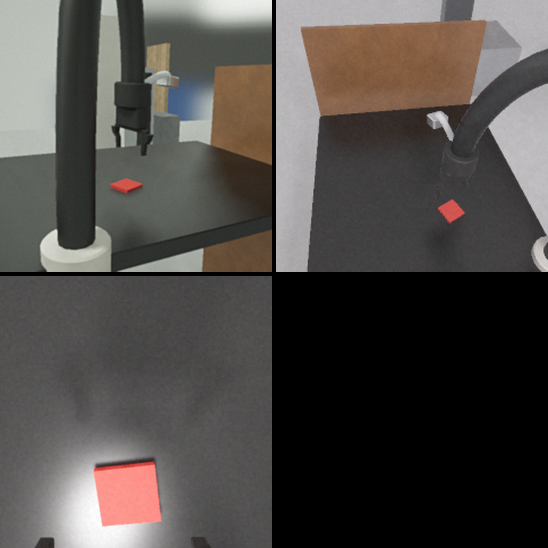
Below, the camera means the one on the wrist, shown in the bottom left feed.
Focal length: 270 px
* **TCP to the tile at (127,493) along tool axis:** 71 millimetres.
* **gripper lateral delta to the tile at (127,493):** Right: 5 millimetres.
